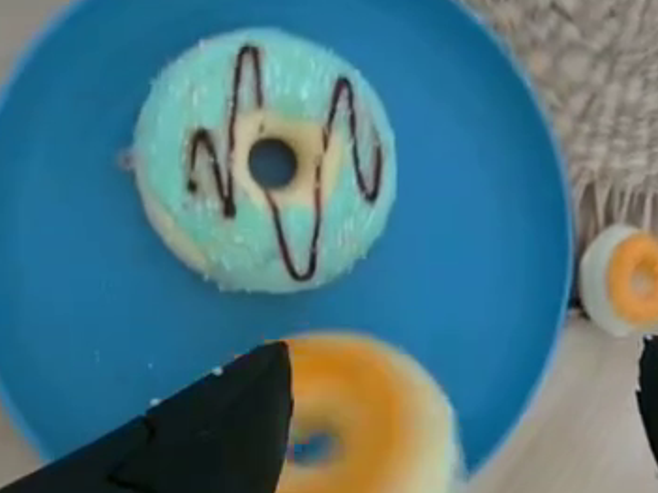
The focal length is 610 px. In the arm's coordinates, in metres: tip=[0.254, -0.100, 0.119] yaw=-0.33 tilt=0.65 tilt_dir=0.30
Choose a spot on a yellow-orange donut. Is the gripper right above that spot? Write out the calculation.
Yellow-orange donut: at (372, 409)
Spot straight below the gripper: (260, 310)
Offset right in the picture ≈ 0.022 m
Offset up in the picture ≈ -0.028 m
Picture right, in the arm's axes = (cos(yaw), sin(yaw)) = (cos(-0.33), sin(-0.33)) = (0.946, -0.324)
Picture up, in the arm's axes = (-sin(yaw), cos(yaw)) = (0.324, 0.946)
Move = offset right × picture right + offset up × picture up = 0.022 × (0.946, -0.324) + (-0.028) × (0.324, 0.946) = (0.012, -0.034) m
Goal = tip + move = (0.254, -0.100) + (0.012, -0.034) = (0.266, -0.134) m
Distance to move = √(0.012² + (-0.034)²) = 0.036 m
Lined up (within 0.02 m)? 0.036 ≥ 0.02, so no
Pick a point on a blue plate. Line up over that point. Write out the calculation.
Blue plate: at (102, 325)
Spot straight below the gripper: (260, 310)
Offset right in the picture ≈ -0.049 m
Offset up in the picture ≈ -0.003 m
Picture right, in the arm's axes = (cos(yaw), sin(yaw)) = (cos(-0.33), sin(-0.33)) = (0.946, -0.324)
Picture up, in the arm's axes = (-sin(yaw), cos(yaw)) = (0.324, 0.946)
Move = offset right × picture right + offset up × picture up = -0.049 × (0.946, -0.324) + (-0.003) × (0.324, 0.946) = (-0.047, 0.013) m
Goal = tip + move = (0.254, -0.100) + (-0.047, 0.013) = (0.207, -0.087) m
Distance to move = √((-0.047)² + 0.013²) = 0.049 m
Lined up to begin with (within 0.02 m)? 0.049 ≥ 0.02, so no
